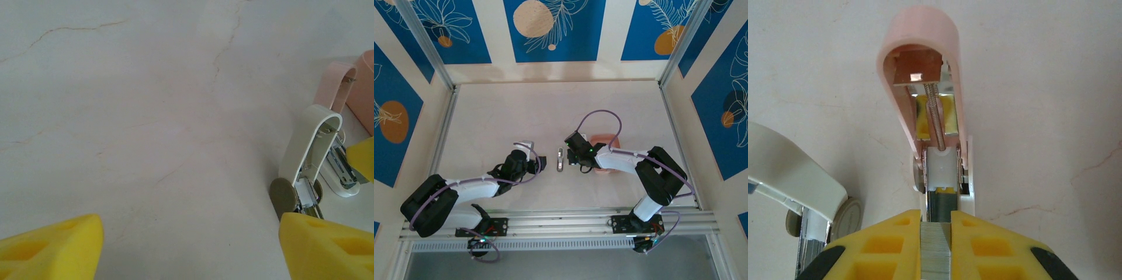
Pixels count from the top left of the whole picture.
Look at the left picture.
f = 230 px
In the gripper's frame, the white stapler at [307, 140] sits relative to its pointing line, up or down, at 1 cm up.
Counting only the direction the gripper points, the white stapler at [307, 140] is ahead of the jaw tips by 6 cm.
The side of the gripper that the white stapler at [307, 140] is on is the right.
